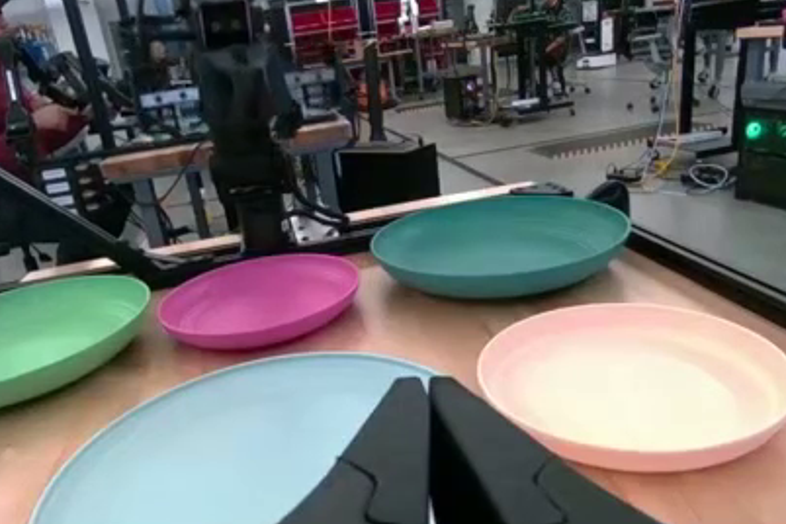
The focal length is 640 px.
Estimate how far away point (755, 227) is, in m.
2.999
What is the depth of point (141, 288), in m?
0.631
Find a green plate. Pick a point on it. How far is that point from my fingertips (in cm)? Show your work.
Where the fingertips would meet: at (419, 419), depth ≈ 10.9 cm
Green plate: at (511, 245), depth ≈ 68.6 cm
Forward = object depth - fingertip depth = 68.6 - 10.9 = 57.7 cm
Right of the fingertips ≈ 15.5 cm
Down from the fingertips ≈ -8.9 cm
Total distance = √(forward² + right² + down²) = √(57.7² + 15.5² + (-8.9)²) = 60.4 cm
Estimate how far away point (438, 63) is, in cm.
523.0
